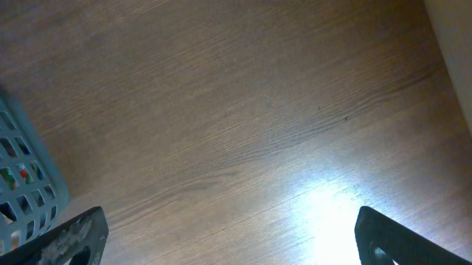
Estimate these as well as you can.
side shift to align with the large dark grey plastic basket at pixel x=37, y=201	Left by 24 centimetres.
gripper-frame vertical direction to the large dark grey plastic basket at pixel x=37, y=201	Down.
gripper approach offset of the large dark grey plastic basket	15 centimetres.
